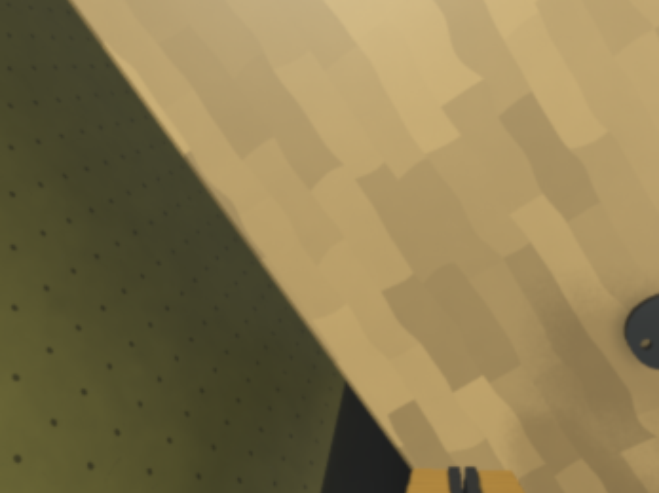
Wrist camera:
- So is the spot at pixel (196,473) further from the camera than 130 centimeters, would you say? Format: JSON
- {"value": false}
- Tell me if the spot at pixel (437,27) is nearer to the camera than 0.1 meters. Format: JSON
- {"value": false}
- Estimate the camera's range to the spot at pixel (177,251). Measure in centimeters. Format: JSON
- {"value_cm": 86.1}
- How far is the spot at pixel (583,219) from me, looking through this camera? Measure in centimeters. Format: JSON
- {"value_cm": 20.1}
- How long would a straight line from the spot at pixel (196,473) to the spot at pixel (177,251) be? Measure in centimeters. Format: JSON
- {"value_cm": 30.5}
